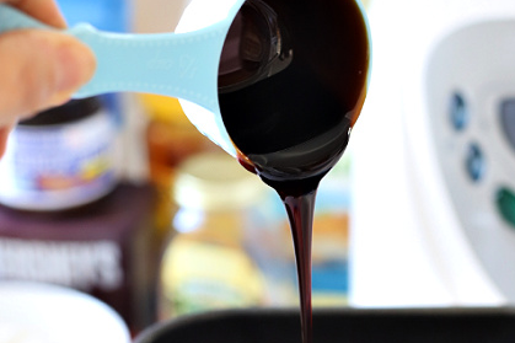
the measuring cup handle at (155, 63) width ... 19 millimeters
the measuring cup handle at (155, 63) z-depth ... 558 millimeters
